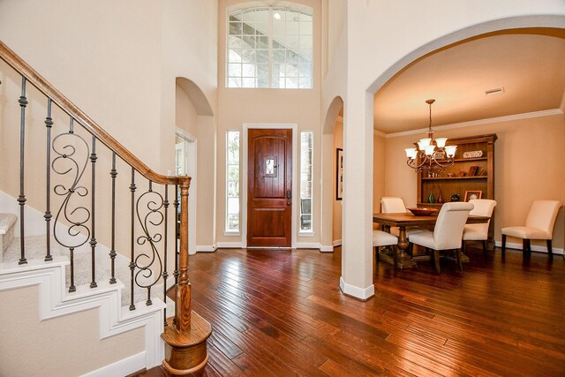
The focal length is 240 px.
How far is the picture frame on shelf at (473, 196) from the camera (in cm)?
519.9
